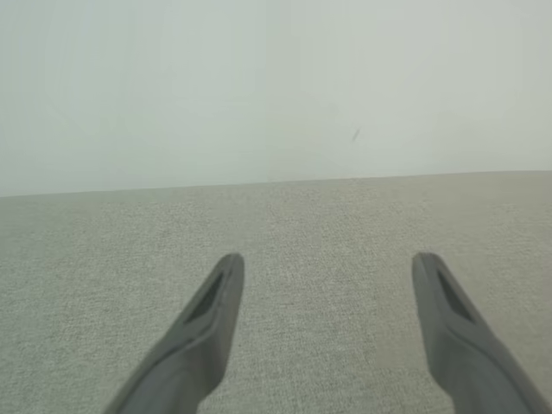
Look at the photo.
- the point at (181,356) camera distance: 0.075 metres
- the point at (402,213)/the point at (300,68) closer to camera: the point at (402,213)
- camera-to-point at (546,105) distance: 0.614 metres
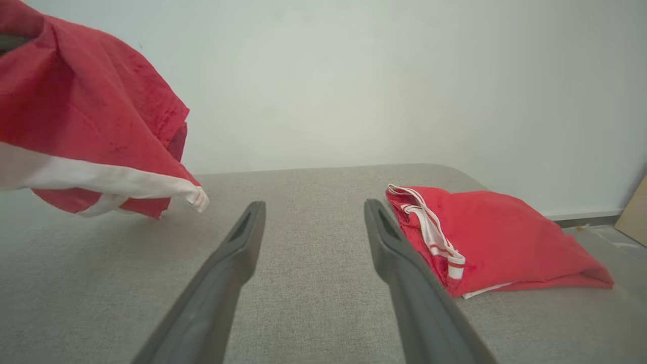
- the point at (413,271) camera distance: 0.076 metres
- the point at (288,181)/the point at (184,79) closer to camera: the point at (288,181)
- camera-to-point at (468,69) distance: 0.591 metres
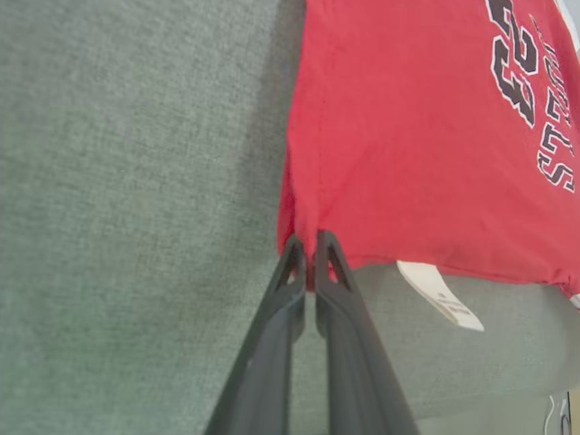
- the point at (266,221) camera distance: 0.137 metres
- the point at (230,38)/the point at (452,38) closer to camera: the point at (230,38)
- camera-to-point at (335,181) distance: 0.149 metres
